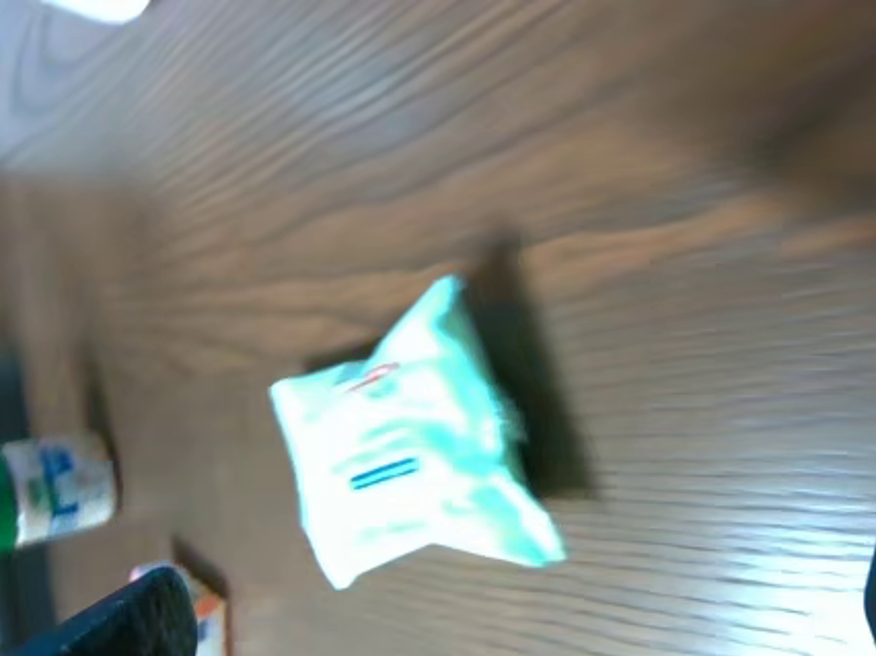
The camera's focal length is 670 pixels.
Would turning the camera right swing it away from or toward the green-lidded jar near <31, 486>?
Answer: away from
A stop to keep the green-lidded jar from being dragged toward the gripper should go on which side of the green-lidded jar, left or right, in the camera's view?
Answer: right
Flicking between left and right images of a stereo camera here, which would appear to jump more: the packet near <402, 428> or the green-lidded jar?
Answer: the packet
With one ping from a sonar on the camera, would it pick up the echo off the green-lidded jar after the one off the packet near <402, 428>?
Answer: yes
